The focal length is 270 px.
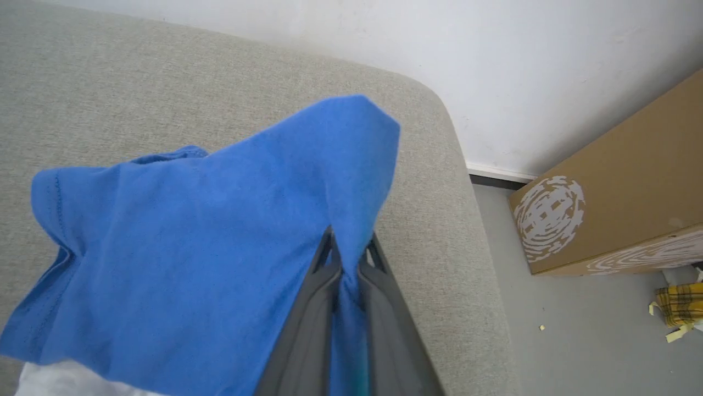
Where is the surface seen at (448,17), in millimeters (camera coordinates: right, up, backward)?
(157, 283, -421)

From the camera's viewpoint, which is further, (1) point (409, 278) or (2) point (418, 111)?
(2) point (418, 111)

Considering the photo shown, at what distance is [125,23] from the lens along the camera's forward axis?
30.0 centimetres

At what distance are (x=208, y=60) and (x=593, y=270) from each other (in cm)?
90.6

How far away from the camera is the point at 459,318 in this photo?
0.231 meters

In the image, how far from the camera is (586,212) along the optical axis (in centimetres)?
57.9

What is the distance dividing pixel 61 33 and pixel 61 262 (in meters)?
0.278

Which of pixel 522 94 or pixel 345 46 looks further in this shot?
pixel 522 94

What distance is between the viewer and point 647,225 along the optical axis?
465mm

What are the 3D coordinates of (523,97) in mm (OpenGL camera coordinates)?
(359, 205, -551)

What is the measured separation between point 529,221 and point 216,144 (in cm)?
78.3

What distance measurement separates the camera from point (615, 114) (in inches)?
22.67

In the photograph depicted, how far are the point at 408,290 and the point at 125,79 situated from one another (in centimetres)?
32.7

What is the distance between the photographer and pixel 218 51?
312 mm

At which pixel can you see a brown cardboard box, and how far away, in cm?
(609, 198), 53.6 cm

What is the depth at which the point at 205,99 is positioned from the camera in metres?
0.265

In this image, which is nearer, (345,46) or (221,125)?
(221,125)

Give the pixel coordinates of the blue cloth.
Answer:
(219, 231)

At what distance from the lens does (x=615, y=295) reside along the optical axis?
27.82 inches

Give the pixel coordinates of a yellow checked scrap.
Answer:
(679, 305)
